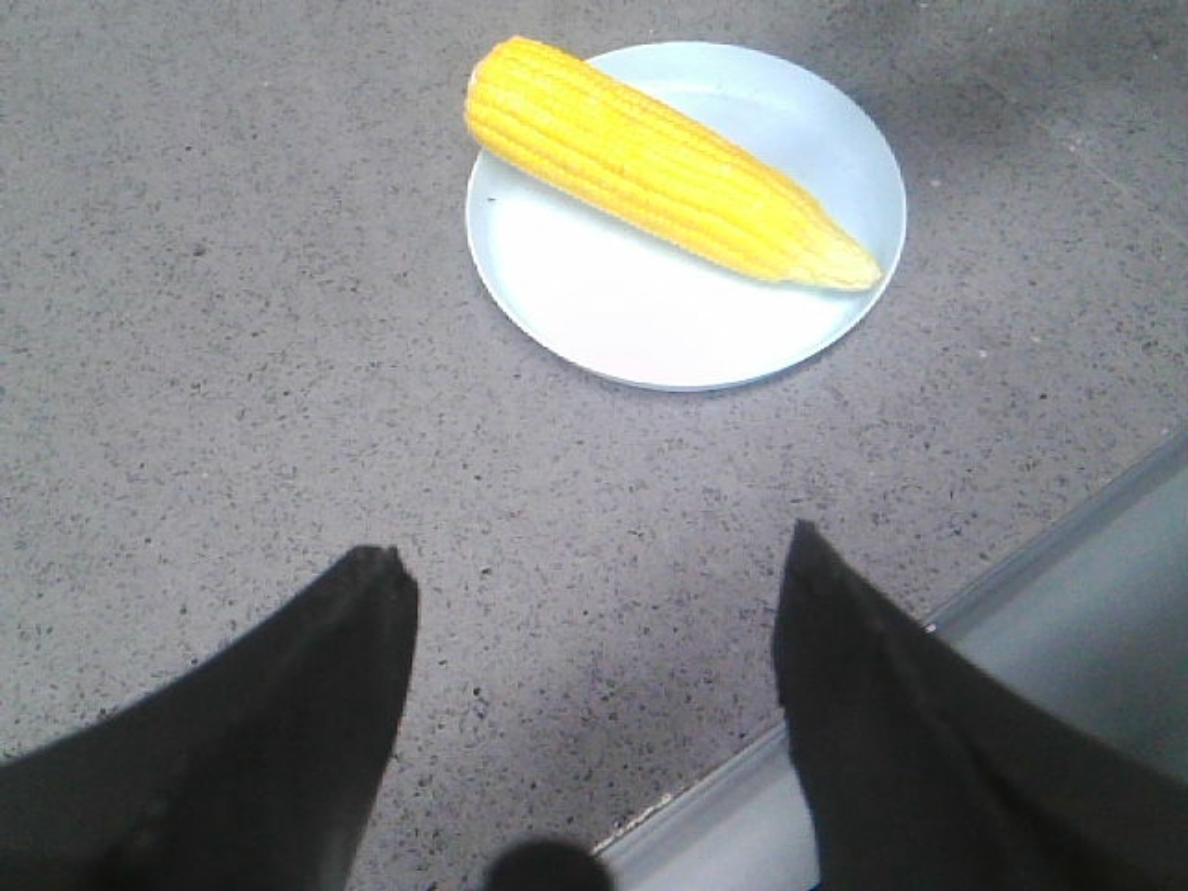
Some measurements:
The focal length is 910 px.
What does the corn at <559, 119> measure across?
[a] 0.05 m [b] 0.02 m [c] 0.03 m

[a]

length the corn at <559, 119> please
[a] 0.10 m [b] 0.18 m

[b]

What depth would a depth sensor at the camera report for the corn at <559, 119>?
[a] 0.16 m [b] 0.36 m [c] 0.78 m

[b]

Find the distance between the plate at <613, 297> and the corn at <559, 119>.
[a] 0.71 m [b] 0.16 m [c] 0.33 m [d] 0.07 m

[d]

